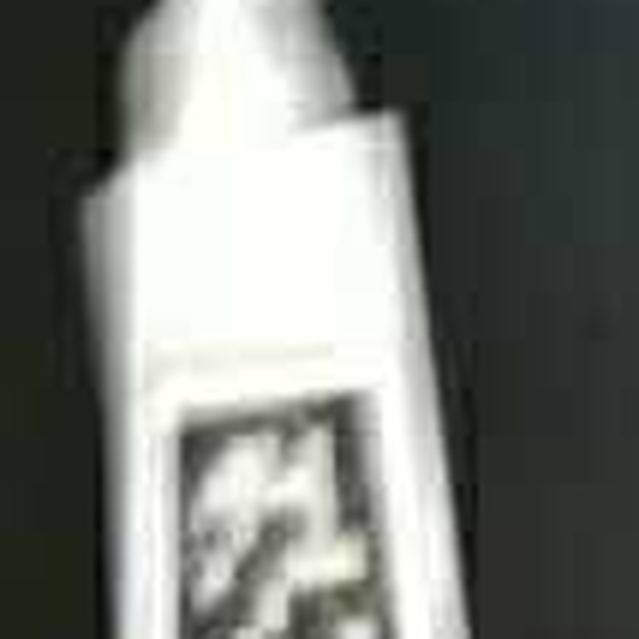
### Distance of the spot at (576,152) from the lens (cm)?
14.8 cm.

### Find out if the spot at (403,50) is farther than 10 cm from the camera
Yes.

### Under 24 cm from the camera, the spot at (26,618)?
Yes.

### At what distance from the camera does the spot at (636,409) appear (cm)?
12.9 cm.

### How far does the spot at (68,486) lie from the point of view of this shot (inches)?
5.0 in.

